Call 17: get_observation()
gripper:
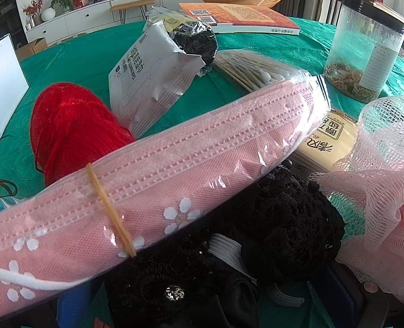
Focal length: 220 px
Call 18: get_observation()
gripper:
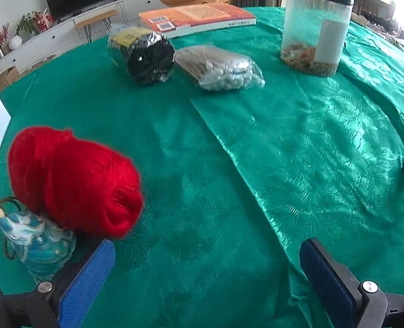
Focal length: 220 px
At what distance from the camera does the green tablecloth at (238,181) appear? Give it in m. about 0.15 m
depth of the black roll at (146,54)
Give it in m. about 0.20 m
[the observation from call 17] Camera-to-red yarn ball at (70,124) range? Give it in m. about 0.09 m
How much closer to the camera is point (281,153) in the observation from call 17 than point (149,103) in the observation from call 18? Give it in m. 0.13 m
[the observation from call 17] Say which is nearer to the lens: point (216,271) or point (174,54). point (216,271)
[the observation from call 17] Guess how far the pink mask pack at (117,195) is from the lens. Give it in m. about 0.06 m
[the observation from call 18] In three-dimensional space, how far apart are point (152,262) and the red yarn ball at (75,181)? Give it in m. about 0.06 m
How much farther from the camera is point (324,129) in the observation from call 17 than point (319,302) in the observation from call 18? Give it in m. 0.04 m
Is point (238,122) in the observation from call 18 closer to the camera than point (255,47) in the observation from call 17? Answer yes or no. yes
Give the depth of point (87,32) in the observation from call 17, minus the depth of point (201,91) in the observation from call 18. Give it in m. 1.80 m
